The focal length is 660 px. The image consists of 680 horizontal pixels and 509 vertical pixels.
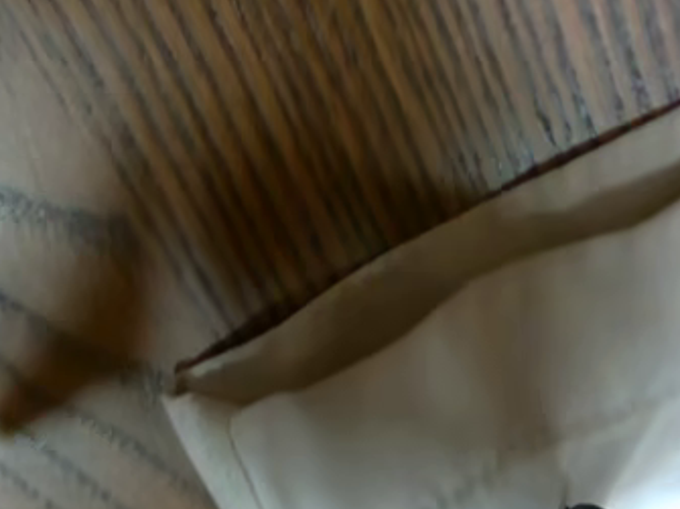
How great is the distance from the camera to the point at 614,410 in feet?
0.359

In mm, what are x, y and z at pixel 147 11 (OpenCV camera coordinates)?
(-25, -31, 84)

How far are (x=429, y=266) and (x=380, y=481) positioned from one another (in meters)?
0.038

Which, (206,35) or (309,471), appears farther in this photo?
(309,471)

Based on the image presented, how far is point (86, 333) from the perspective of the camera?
9.7 centimetres

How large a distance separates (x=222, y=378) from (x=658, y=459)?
7.2cm

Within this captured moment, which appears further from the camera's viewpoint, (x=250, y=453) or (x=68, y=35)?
(x=250, y=453)

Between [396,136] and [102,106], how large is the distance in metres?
0.040

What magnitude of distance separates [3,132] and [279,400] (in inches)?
2.24

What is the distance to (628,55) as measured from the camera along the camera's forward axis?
0.092m

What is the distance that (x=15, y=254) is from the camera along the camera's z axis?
0.092 m

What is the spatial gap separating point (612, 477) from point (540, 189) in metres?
0.052

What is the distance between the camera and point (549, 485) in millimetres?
113

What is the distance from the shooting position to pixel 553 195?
97mm

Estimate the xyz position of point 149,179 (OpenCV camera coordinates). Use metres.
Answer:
(-0.027, -0.011, 0.091)

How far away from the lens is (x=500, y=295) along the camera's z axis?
0.101m

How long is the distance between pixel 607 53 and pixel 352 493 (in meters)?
0.075

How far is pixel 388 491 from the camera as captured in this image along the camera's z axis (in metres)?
0.111

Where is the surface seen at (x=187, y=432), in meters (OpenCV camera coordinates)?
(-0.025, 0.029, 0.104)

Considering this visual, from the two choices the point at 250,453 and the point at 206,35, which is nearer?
the point at 206,35

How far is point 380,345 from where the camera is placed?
0.334 ft
